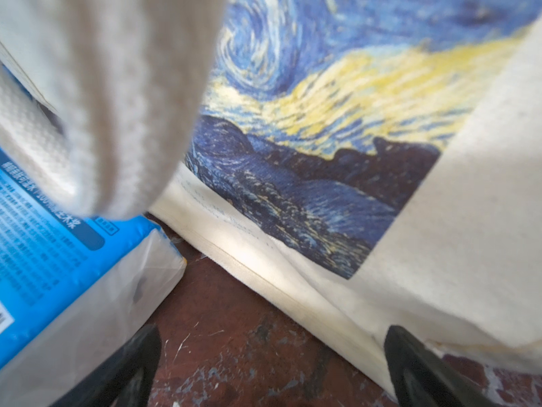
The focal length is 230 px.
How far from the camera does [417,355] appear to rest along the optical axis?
75 mm

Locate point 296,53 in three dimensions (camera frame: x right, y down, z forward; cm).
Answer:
(0.8, -4.2, 6.8)

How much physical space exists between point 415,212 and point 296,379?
128mm

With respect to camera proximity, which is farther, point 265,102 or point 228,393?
point 228,393

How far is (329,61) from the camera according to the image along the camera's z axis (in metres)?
0.065

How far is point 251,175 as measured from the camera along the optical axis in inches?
4.03

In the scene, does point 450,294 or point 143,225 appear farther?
point 143,225

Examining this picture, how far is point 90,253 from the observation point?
107mm

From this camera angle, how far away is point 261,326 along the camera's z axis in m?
0.160

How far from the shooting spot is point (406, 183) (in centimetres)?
6.6

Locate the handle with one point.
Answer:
(111, 106)

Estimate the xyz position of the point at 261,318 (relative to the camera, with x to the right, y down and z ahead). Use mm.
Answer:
(-7, 76, 162)

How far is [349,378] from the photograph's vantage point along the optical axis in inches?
5.69

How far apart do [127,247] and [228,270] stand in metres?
0.075

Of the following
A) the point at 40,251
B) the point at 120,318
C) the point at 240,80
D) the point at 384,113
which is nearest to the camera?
the point at 384,113

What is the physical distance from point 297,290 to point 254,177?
81 mm

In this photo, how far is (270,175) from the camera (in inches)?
3.78

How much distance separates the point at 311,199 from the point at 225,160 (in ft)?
0.147
